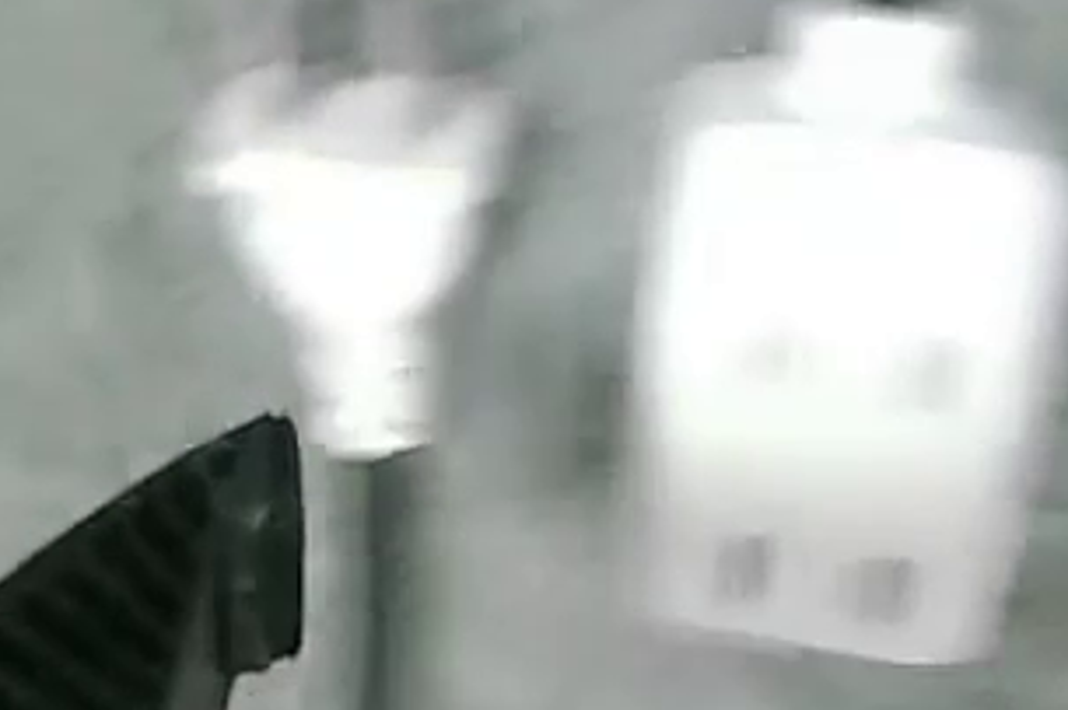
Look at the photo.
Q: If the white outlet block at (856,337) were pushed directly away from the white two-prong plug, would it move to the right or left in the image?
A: Right
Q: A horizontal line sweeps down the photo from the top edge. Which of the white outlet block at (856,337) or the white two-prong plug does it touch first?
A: The white two-prong plug
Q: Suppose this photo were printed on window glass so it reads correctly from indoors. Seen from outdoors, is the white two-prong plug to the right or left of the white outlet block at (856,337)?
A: Right
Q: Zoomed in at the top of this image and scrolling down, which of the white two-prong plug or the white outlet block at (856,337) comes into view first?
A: The white two-prong plug
